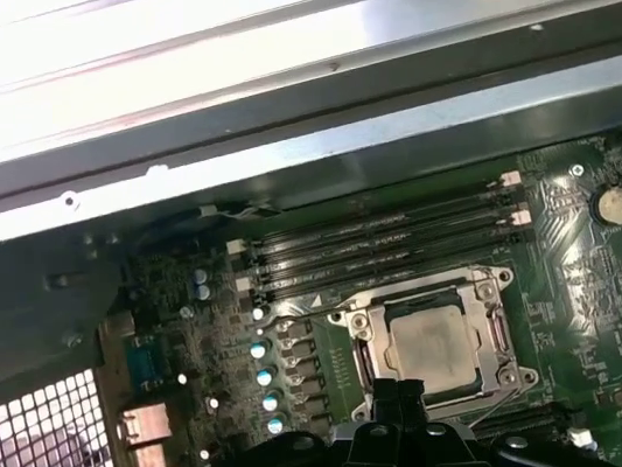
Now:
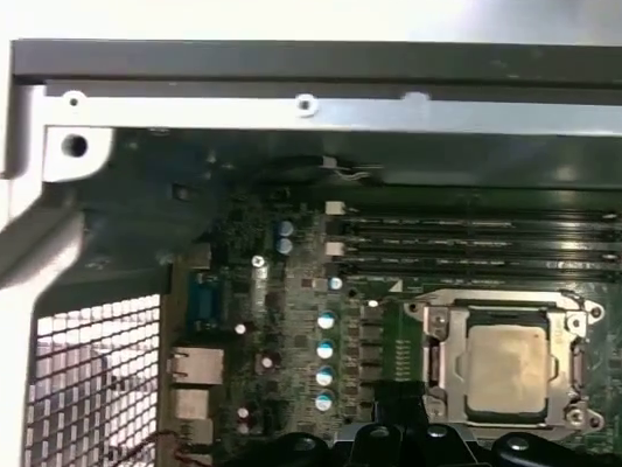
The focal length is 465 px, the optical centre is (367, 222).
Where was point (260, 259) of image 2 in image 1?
[187, 310]
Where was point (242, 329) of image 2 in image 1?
[183, 379]
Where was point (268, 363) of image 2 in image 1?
[215, 403]
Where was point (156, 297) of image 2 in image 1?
[88, 372]
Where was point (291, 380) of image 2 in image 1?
[243, 412]
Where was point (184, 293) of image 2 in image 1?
[123, 360]
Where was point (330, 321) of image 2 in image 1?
[262, 350]
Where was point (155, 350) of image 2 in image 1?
[100, 421]
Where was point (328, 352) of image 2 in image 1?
[267, 378]
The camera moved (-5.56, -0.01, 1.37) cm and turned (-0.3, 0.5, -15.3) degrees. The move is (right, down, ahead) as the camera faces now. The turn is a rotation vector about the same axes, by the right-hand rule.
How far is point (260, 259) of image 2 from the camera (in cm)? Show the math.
Same point in image 1: (187, 310)
Lens distortion: small
Corrected for the turn = (187, 310) rotated by (0.3, -0.5, 15.3) degrees = (166, 257)
Disparity in x = 166 - 260 = -94 px
Pixels from centre = 166 - 367 = -201 px
Depth = (focal length * move right - pixels from centre * move ahead) / disparity = (465 * (-5.56) - (-201) * 1.37) / (-94) = (-2585.4 - (-275.37)) / (-94) = -2310.03 / (-94) = 24.6 cm
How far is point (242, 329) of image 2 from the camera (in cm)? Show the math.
Same point in image 1: (183, 379)
Lens distortion: small
Corrected for the turn = (183, 379) rotated by (0.3, -0.5, 15.3) degrees = (144, 322)
Disparity in x = 144 - 242 = -98 px
Pixels from centre = 144 - 367 = -223 px
Depth = (focal length * move right - pixels from centre * move ahead) / disparity = (465 * (-5.56) - (-223) * 1.37) / (-98) = (-2585.4 - (-305.51)) / (-98) = -2279.89 / (-98) = 23.3 cm
